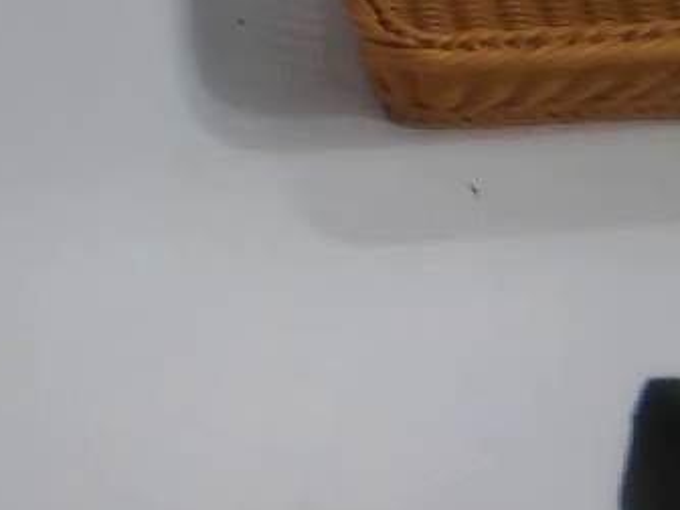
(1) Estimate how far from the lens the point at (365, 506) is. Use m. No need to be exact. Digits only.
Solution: 0.34
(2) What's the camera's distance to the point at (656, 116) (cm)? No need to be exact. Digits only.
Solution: 45
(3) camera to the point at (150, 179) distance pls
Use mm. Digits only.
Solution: 407
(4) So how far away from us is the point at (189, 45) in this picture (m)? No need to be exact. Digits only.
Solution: 0.45
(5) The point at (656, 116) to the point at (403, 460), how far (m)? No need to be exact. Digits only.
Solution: 0.20
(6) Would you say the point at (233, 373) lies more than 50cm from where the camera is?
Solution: nope
